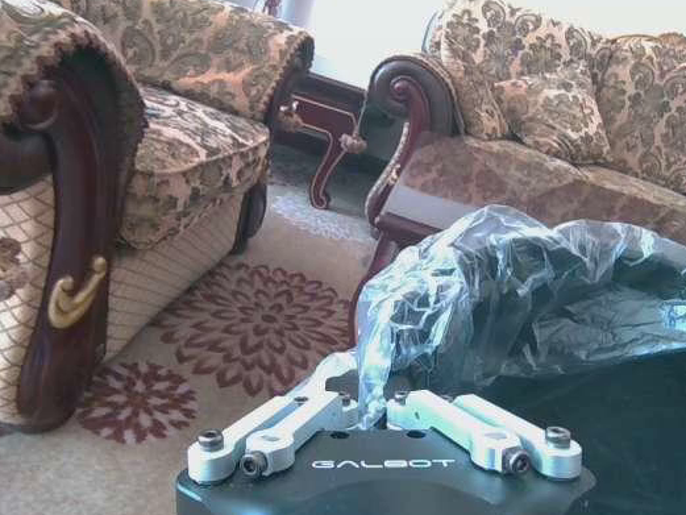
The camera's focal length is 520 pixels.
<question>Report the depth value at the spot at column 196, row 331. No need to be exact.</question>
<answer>It's 1.2 m away.</answer>
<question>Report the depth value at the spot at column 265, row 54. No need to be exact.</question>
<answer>It's 1.3 m away.</answer>
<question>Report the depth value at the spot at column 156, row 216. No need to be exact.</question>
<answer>It's 0.9 m away.</answer>
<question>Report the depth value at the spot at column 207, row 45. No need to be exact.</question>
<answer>It's 1.3 m away.</answer>
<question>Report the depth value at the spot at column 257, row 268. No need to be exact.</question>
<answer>It's 1.5 m away.</answer>
